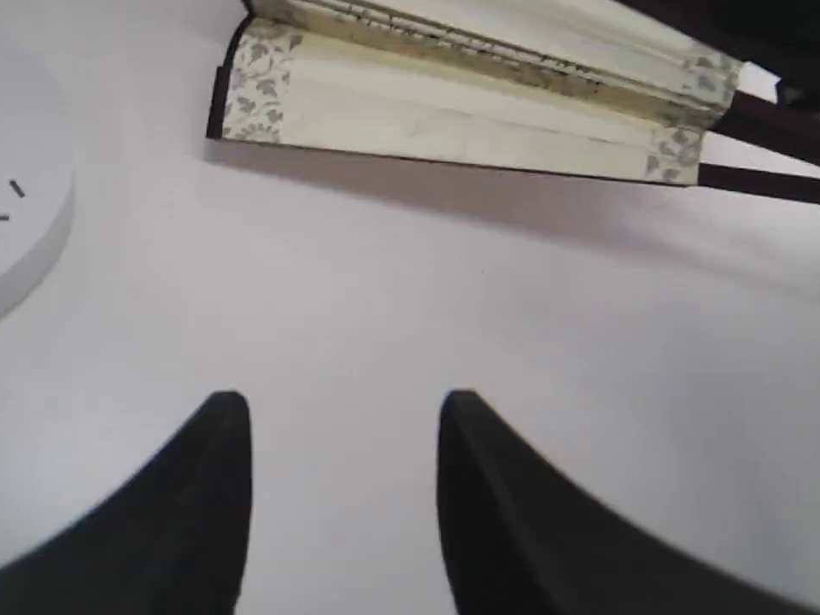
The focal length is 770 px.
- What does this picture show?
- It shows a pale surface with a cream, floral-patterned folded object along the top, part of a round white object at the left, and two dark gripper fingers at the bottom.
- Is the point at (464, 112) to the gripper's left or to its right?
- Right.
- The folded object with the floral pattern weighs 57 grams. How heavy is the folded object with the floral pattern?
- It weighs 57 grams.
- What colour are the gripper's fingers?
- The gripper's fingers are black.
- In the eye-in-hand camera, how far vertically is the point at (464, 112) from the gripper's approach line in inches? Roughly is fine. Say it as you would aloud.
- One inch up.
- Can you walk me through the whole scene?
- The view looks onto a plain, pale surface, with two gripper fingers reaching in from the bottom. Near the top is a long, folded object with floral decoration at its ends and dark edges, and part of a round white object with small dark marks shows at the left. Something dark also fills the upper right corner.
